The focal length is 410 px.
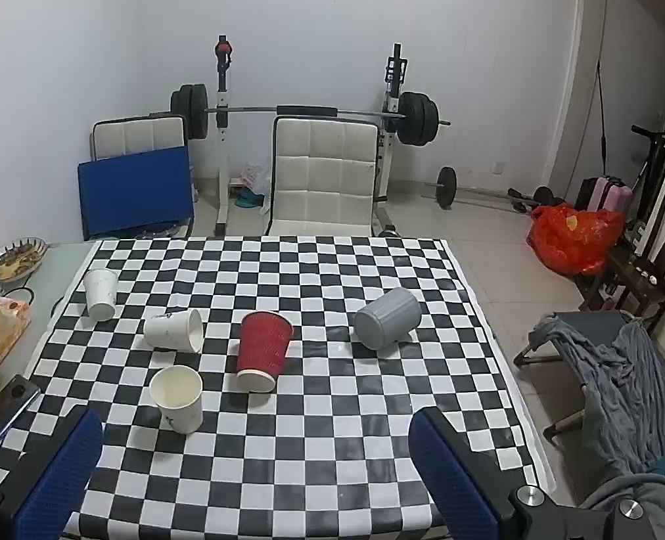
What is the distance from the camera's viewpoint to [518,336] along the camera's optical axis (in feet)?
6.179

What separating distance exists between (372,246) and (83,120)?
1.259 m

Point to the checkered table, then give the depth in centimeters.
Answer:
[323,482], 50.7 centimeters

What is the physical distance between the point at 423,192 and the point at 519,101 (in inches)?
42.87

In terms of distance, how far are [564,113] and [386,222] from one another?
1.850m

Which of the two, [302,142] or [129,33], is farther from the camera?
[129,33]

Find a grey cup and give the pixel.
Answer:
(387,316)

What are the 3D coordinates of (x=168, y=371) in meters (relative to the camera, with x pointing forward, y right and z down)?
(0.521, -0.228, 0.143)

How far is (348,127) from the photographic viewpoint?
4.877 ft

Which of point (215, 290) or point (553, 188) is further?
point (553, 188)

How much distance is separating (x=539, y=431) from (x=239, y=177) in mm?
2296

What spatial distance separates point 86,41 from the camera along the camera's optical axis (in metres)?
1.253

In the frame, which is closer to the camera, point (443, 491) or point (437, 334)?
point (443, 491)

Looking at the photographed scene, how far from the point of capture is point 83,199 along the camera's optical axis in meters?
1.353

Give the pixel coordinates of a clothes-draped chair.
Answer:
(618,370)

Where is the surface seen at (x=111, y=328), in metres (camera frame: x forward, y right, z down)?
(0.676, -0.416, 0.108)

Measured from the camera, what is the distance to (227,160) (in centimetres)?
257.1

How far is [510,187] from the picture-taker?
311.0 centimetres

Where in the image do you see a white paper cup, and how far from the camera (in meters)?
[179,398], 0.509 meters

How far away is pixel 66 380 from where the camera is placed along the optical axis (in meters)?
0.565

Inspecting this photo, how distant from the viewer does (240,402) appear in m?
0.598

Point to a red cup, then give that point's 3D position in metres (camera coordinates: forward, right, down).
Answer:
(263, 352), at (0.604, -0.105, 0.127)
